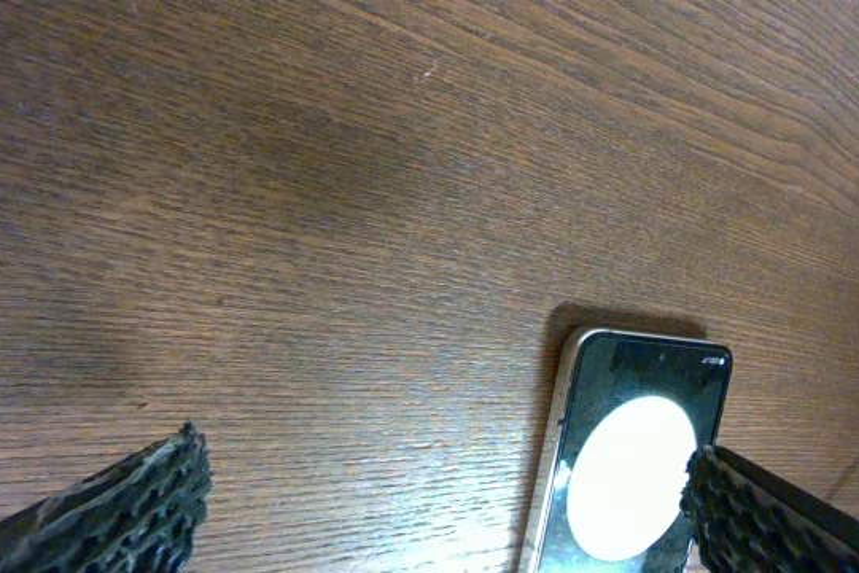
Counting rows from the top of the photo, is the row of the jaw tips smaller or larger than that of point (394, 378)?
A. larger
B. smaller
A.
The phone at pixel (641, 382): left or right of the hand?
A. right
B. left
A.
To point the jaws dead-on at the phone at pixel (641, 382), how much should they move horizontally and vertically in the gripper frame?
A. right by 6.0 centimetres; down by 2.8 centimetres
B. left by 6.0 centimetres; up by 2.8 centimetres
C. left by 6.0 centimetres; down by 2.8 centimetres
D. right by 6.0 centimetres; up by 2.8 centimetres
A.
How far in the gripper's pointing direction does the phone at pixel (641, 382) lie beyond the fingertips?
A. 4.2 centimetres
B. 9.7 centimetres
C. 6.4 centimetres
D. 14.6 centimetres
C.
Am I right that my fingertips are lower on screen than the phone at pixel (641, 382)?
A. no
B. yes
B.
